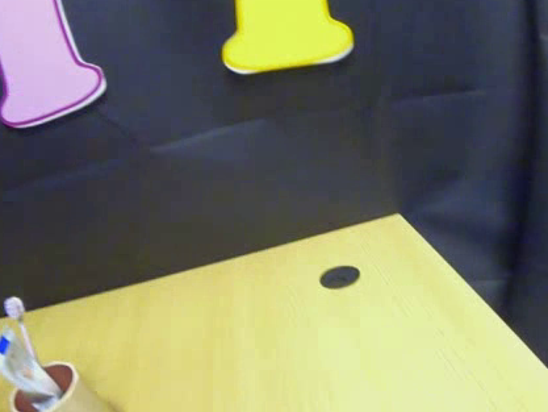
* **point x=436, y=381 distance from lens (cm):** 32.2
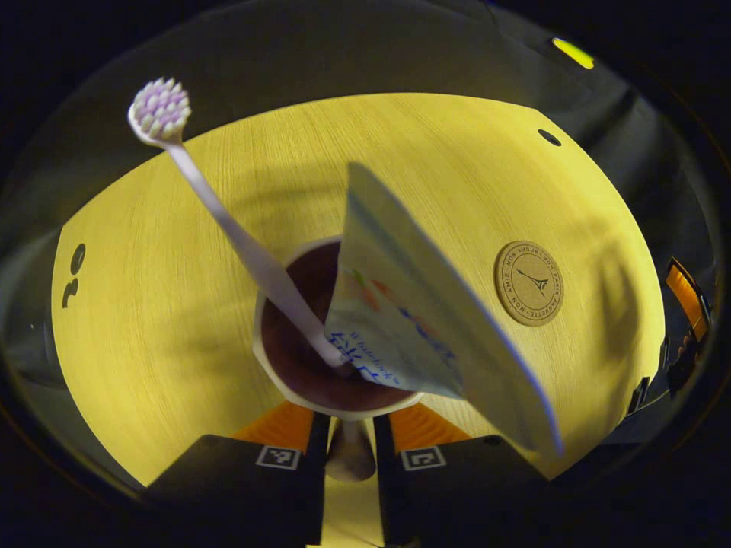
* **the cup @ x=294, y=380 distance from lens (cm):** 8.5
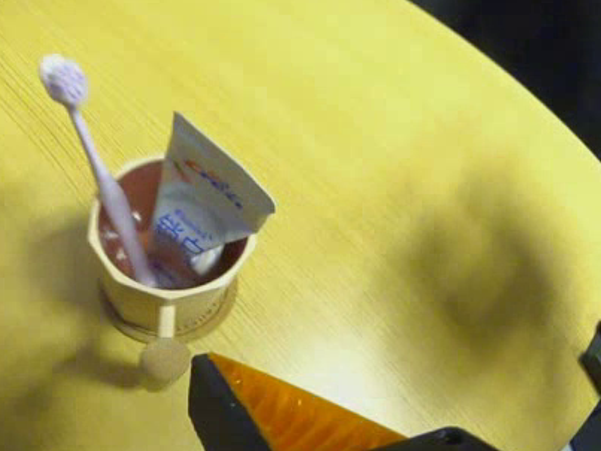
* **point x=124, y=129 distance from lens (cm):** 33.8
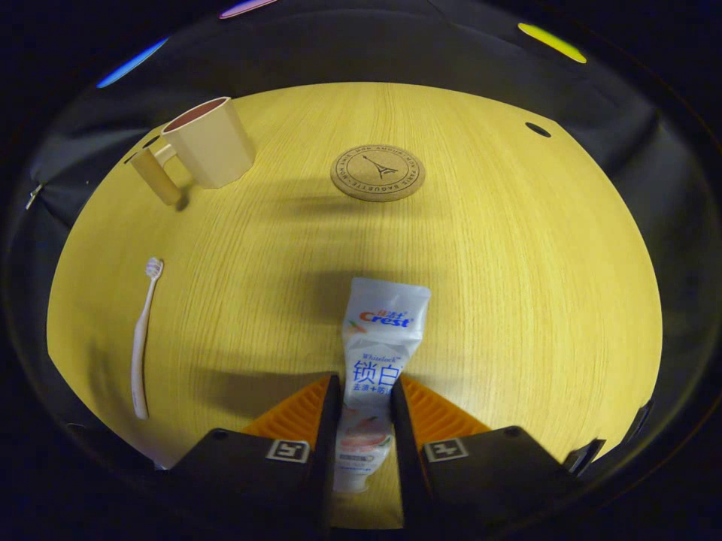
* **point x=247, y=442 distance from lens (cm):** 5.8
